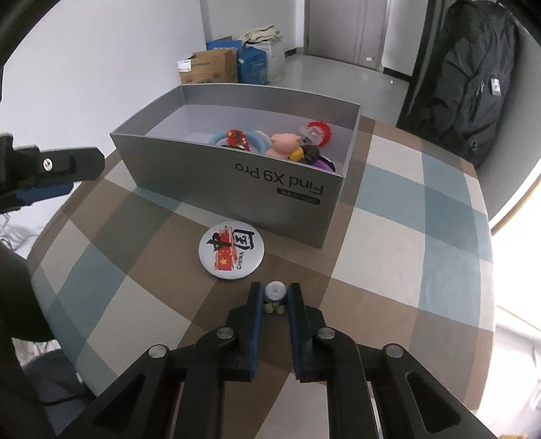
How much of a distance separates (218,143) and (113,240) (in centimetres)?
12.8

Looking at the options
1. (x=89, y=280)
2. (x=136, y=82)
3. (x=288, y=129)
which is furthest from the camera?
(x=136, y=82)

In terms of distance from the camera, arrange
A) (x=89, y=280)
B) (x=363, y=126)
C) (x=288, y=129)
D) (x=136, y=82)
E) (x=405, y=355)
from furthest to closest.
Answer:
1. (x=136, y=82)
2. (x=363, y=126)
3. (x=288, y=129)
4. (x=89, y=280)
5. (x=405, y=355)

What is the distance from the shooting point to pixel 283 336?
0.358ft

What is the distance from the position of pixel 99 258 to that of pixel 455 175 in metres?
0.360

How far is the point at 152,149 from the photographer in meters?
0.131

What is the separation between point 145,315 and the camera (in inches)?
4.55

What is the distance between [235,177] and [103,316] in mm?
133

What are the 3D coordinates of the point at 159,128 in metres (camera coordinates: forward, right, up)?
(0.187, -0.109, 0.091)

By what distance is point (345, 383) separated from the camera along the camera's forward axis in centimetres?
4.9

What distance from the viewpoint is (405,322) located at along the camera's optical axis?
0.350ft

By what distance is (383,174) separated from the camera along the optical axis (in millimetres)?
184

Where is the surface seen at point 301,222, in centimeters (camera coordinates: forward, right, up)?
(12.8, 1.8, -0.2)

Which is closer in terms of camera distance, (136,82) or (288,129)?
(288,129)

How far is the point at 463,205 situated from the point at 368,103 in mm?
1324

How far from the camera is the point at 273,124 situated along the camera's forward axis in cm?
18.9

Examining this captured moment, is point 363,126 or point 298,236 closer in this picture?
point 298,236

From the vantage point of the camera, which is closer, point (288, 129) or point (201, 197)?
point (201, 197)

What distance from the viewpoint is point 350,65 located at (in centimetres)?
177.1

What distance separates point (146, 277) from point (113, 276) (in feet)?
0.106

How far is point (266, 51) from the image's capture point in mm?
1093

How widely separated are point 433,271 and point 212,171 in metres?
0.163

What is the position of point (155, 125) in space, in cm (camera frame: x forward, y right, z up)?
(18.0, -11.0, 9.1)
